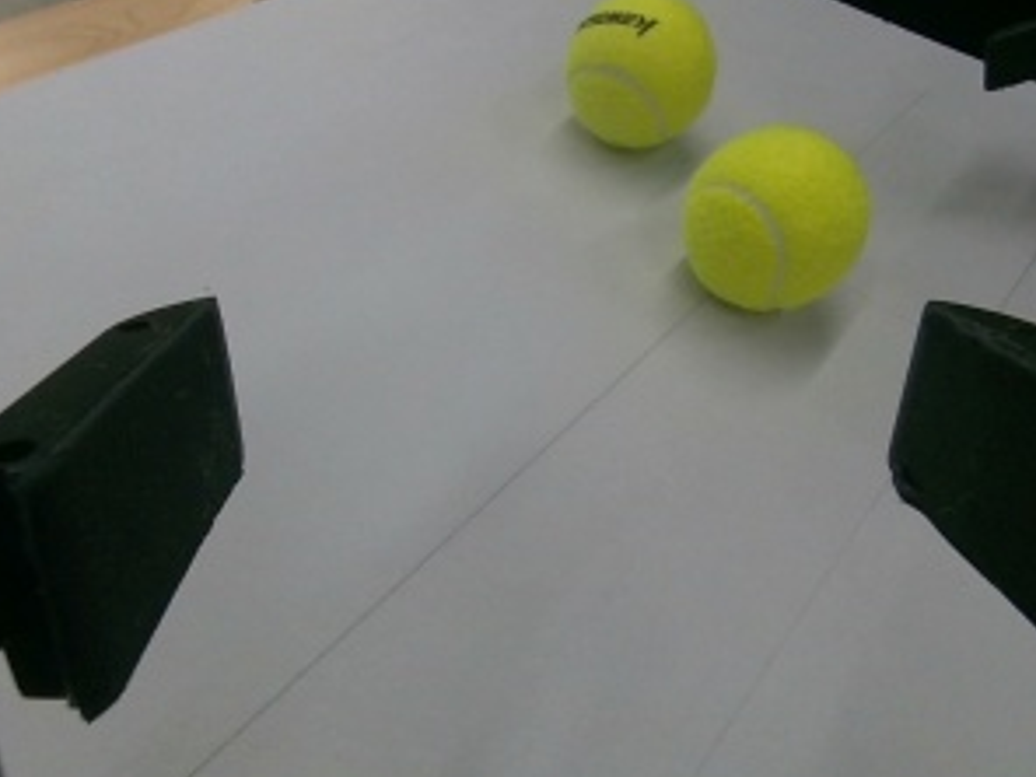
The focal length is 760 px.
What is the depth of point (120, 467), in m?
0.073
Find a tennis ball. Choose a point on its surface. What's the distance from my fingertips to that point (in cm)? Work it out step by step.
Where the fingertips would meet: at (550, 369), depth ≈ 10.8 cm
Tennis ball: at (645, 43), depth ≈ 31.0 cm
Forward = object depth − fingertip depth = 31.0 − 10.8 = 20.2 cm
Right of the fingertips ≈ 4.8 cm
Down from the fingertips ≈ -14.2 cm
Straight-line distance = √(forward² + right² + down²) = √(20.2² + 4.8² + (-14.2)²) = 25.2 cm
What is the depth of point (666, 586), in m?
0.222
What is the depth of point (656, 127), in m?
0.330
